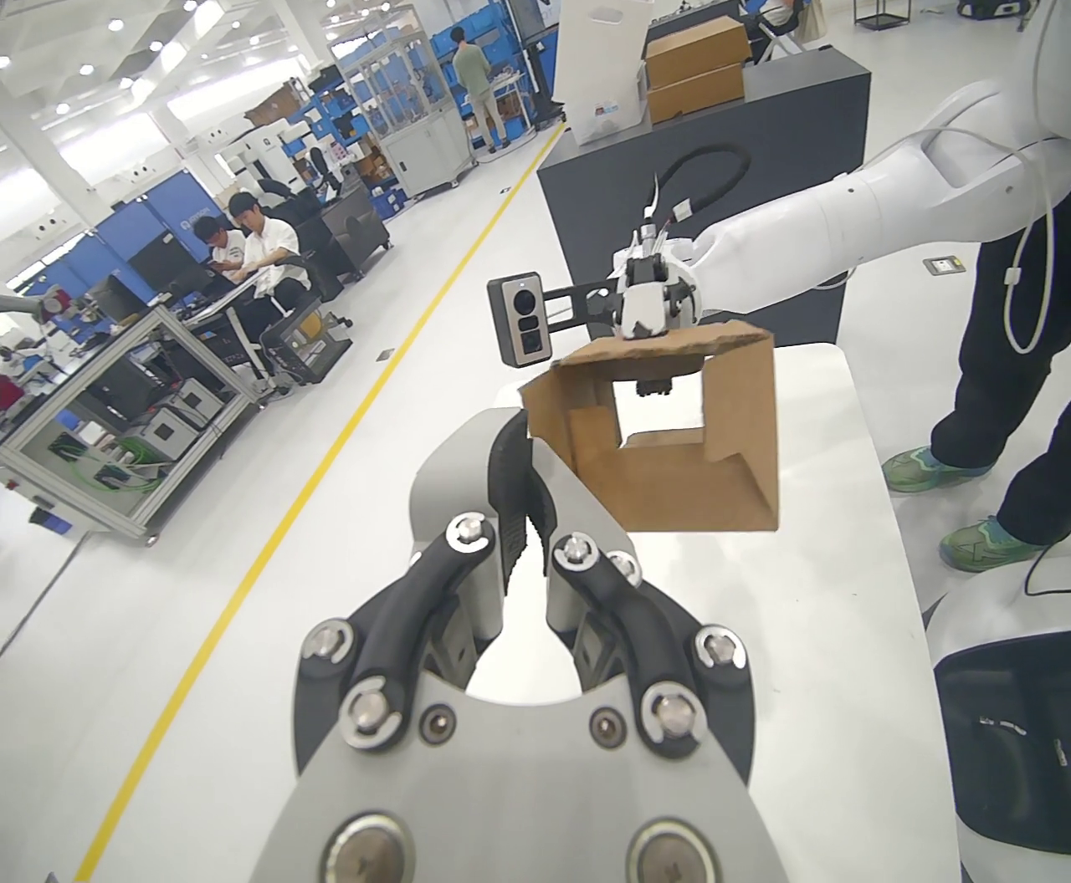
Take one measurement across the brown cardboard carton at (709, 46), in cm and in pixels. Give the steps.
Actual size ≈ 21.1 cm
Edges: (646, 66), (745, 35)
Size in the image = √((745 - 646)² + (66 - 35)²) = 104 px
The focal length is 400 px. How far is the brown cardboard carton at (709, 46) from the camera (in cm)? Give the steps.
Depth = focal length · actual size / size in the image = 400 · 21.1 / 104 = 81.2 cm
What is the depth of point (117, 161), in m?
4.851
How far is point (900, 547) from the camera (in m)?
0.400
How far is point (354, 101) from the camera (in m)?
5.378
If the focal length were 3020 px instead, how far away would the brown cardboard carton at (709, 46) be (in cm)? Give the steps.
Depth = focal length · actual size / size in the image = 3020 · 21.1 / 104 = 612.7 cm
